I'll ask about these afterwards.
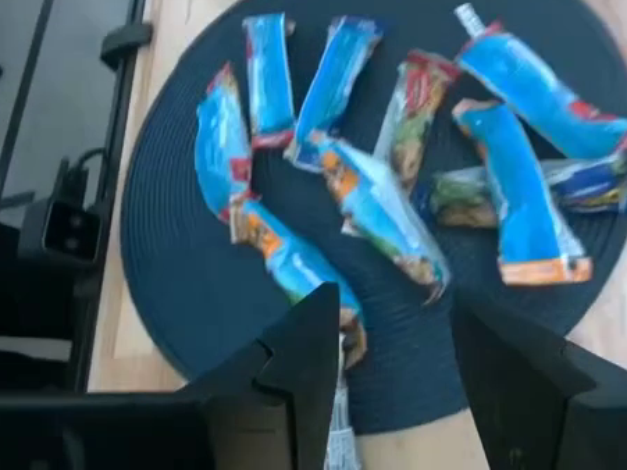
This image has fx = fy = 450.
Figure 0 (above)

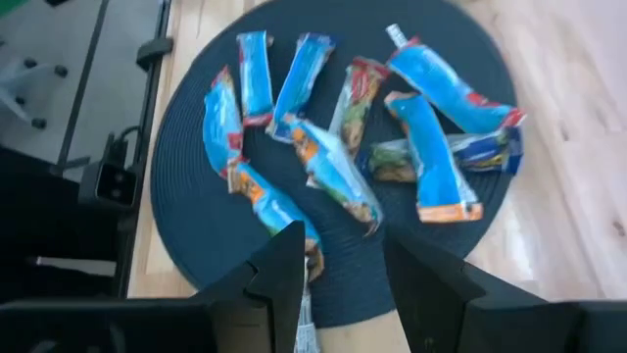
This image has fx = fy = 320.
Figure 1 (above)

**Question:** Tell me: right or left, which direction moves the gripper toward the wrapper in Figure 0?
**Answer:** Right

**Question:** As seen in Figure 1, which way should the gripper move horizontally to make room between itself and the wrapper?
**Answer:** Left

